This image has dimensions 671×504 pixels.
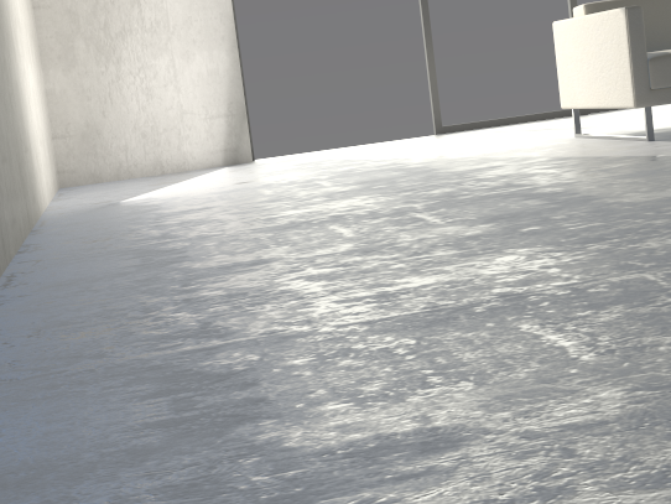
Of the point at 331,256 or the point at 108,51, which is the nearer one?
the point at 331,256

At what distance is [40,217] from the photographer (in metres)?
4.84

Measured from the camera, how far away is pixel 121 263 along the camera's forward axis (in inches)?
121

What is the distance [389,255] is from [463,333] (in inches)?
34.0

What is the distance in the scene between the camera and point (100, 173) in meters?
6.67

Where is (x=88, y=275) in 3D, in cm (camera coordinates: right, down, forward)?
(-66, 6, 291)

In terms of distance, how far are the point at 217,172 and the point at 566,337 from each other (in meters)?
4.76

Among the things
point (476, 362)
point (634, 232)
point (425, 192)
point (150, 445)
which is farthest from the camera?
point (425, 192)

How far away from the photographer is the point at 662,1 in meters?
5.37

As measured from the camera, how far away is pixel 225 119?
6783mm

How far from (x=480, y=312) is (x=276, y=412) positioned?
563mm

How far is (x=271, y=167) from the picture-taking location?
6.14 metres

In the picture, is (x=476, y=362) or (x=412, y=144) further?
(x=412, y=144)

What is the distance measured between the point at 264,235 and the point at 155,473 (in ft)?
6.59

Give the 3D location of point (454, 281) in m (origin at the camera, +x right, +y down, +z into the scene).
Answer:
(0.24, 0.06, 2.21)

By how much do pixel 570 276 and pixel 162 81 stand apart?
16.1ft

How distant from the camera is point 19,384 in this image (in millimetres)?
1799

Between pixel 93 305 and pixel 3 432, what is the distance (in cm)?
94

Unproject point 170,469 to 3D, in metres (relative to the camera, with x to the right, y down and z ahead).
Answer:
(-0.19, 0.25, 1.29)

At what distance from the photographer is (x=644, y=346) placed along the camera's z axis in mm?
1578

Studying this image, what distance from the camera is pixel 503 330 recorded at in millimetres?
1770

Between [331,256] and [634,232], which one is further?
[331,256]

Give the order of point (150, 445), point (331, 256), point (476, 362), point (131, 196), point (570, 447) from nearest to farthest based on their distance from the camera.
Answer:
point (570, 447) < point (150, 445) < point (476, 362) < point (331, 256) < point (131, 196)
